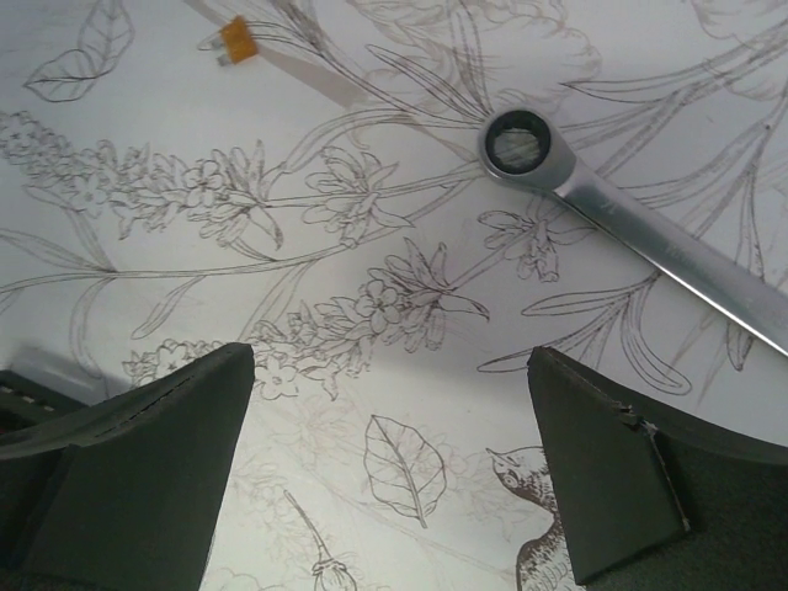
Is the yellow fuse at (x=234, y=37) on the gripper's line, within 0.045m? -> No
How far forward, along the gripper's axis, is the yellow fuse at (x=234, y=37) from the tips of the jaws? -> 0.154m
